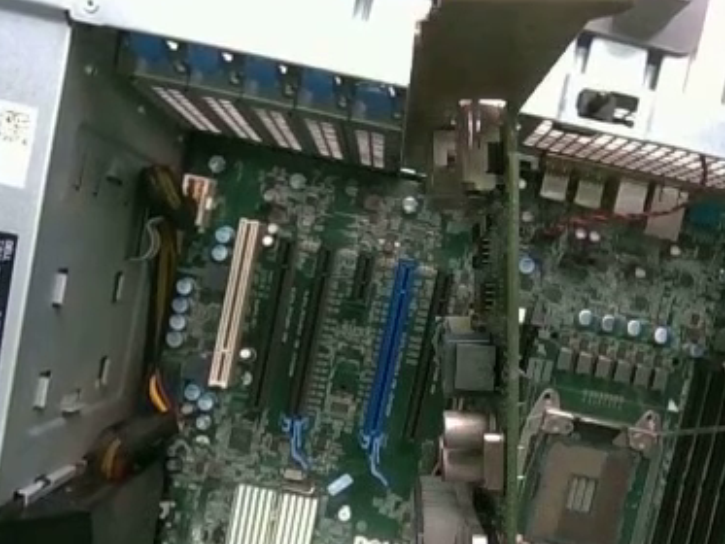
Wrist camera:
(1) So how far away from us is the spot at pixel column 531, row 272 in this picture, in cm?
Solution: 39.6 cm
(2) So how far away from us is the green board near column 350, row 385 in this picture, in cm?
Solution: 39.7 cm
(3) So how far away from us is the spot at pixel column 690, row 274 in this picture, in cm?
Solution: 39.3 cm
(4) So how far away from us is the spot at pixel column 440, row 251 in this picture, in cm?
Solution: 39.8 cm
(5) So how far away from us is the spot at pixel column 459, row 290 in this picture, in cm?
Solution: 39.6 cm
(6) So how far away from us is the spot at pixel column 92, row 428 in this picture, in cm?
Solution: 34.3 cm
